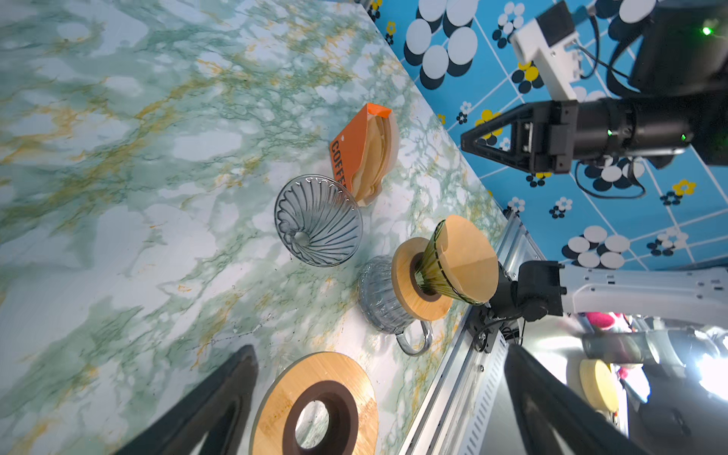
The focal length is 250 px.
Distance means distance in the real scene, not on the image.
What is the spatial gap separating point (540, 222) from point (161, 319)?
2.721 feet

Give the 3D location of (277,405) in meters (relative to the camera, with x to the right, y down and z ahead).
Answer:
(-0.074, 0.132, 0.184)

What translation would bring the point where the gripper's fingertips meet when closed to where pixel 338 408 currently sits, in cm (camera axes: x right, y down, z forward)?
(-3.4, 10.5, 12.0)

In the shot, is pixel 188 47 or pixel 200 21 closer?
pixel 188 47

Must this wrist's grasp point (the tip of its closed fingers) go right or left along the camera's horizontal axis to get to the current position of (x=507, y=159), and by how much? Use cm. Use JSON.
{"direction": "right", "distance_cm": 13.9}

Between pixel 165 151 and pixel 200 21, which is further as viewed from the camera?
pixel 200 21

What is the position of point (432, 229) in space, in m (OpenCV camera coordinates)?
(0.112, 0.036, 0.536)

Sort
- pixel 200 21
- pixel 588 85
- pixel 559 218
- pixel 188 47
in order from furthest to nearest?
pixel 559 218
pixel 588 85
pixel 200 21
pixel 188 47

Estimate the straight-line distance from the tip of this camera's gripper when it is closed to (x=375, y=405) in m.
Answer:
0.168

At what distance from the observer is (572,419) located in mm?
64

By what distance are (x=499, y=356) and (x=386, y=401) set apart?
275 mm

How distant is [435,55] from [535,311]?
631 mm

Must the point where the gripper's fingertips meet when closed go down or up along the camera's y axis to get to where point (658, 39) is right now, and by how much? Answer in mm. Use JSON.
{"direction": "up", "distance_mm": 182}

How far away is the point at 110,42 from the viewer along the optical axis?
31.7 cm

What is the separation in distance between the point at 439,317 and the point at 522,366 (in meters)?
0.247

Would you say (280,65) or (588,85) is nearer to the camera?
(280,65)

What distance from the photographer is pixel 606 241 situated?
0.653 m

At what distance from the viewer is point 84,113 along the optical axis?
27.9cm

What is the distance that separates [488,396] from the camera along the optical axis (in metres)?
0.453

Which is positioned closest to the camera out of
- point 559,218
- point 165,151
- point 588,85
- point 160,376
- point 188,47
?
point 160,376

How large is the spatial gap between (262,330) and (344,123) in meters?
0.362

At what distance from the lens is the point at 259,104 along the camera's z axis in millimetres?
406

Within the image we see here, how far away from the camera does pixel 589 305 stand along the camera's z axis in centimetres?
39.3

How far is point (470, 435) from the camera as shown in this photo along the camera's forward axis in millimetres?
404

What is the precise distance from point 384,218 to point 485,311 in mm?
274

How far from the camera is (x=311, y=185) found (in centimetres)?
32.1

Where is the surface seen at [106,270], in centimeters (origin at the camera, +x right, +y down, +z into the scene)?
(-26.4, 5.4, 24.6)
